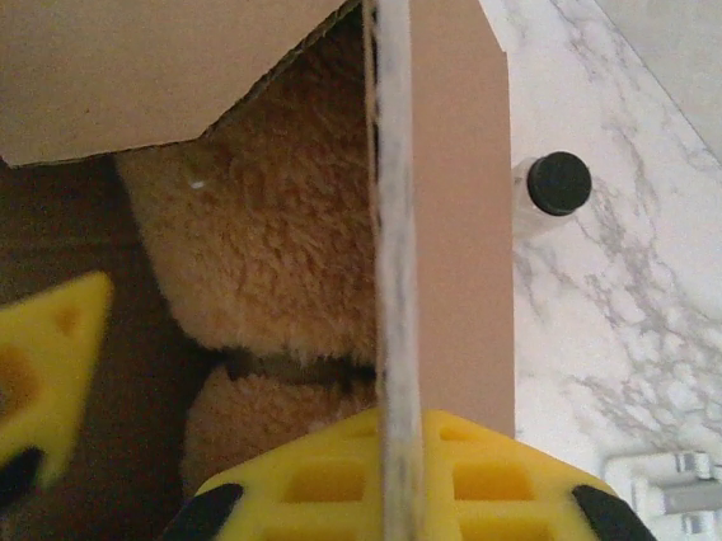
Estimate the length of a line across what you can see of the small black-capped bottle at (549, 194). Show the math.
Real size ≈ 5.0 cm
Endpoints: (541, 157), (557, 225)
Size in pixels = √((557 - 541)² + (225 - 157)²) = 70 px
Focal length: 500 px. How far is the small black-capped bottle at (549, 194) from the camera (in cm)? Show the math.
Depth = focal length × real size / size in pixels = 500 × 5.0 / 70 = 35.7 cm
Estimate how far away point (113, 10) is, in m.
0.115
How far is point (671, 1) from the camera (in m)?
0.443
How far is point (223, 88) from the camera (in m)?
0.101
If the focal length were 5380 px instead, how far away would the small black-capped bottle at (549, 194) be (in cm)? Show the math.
Depth = focal length × real size / size in pixels = 5380 × 5.0 / 70 = 384.3 cm
